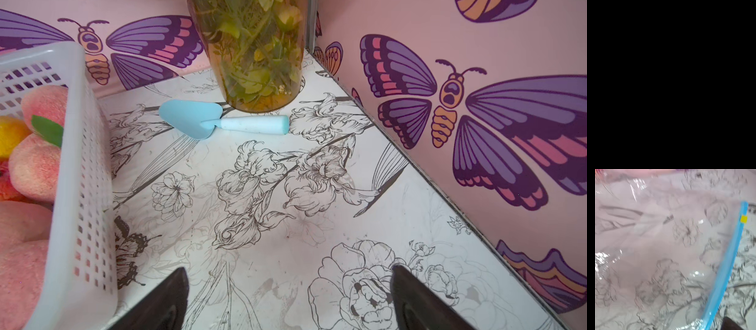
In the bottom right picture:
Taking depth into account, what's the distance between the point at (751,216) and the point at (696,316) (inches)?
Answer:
Somewhere around 8.3 inches.
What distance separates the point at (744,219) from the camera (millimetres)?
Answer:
284 millimetres from the camera.
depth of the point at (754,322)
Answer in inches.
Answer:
9.4 inches or so.
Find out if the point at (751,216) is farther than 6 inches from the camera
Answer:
yes
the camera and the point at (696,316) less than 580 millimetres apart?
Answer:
yes
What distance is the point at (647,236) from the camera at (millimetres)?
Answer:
Somewhere near 288 millimetres.
